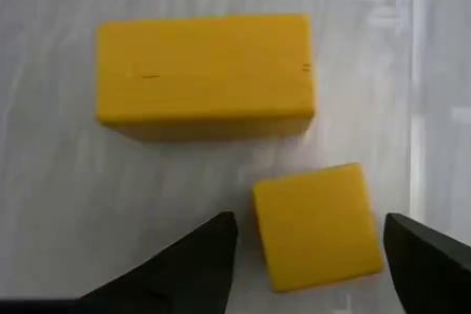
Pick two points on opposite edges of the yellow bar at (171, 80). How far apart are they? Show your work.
True span ≈ 5.6 cm
Edges: (95, 84), (314, 74)
Apparent span = √((314 - 95)² + (84 - 74)²) = 219 px
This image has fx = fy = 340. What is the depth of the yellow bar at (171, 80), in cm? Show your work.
Depth = focal length × true span / apparent span = 340 × 5.6 / 219 = 8.7 cm
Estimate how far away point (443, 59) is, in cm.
12.5
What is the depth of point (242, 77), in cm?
9.0
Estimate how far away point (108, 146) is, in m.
0.123
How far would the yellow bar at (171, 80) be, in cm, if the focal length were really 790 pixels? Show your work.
Depth = focal length × true span / apparent span = 790 × 5.6 / 219 = 20.2 cm
